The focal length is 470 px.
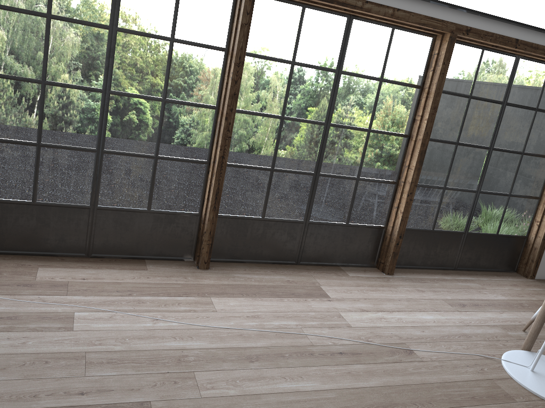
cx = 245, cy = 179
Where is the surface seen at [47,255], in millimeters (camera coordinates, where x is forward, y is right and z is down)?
(3494, -1472, 569)

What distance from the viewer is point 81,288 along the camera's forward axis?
313cm

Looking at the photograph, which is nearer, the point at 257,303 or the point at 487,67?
the point at 257,303

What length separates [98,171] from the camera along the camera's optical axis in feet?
11.3

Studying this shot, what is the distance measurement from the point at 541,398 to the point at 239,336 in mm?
1841

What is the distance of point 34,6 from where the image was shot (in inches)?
120

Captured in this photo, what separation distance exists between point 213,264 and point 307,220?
90cm

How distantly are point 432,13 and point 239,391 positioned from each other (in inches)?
124

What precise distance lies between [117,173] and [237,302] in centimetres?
129

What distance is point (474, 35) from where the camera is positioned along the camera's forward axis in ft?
12.9

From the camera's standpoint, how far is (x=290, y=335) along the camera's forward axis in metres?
3.01

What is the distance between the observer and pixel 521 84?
439 cm

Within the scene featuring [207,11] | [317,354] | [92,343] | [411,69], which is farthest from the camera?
[411,69]

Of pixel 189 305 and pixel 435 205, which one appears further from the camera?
pixel 435 205

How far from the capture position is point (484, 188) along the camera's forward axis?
4595 millimetres

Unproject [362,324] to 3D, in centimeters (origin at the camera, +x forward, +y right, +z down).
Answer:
(332, 83, 103)

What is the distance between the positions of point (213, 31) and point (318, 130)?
117 centimetres

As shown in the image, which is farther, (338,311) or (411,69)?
(411,69)

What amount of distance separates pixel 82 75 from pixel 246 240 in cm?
183

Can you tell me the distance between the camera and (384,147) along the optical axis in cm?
413

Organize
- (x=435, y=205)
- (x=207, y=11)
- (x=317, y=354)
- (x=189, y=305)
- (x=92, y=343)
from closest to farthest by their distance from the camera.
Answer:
(x=92, y=343) < (x=317, y=354) < (x=189, y=305) < (x=207, y=11) < (x=435, y=205)

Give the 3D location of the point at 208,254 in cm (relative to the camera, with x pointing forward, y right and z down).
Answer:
(373, -29, 60)

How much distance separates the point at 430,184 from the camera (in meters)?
4.38
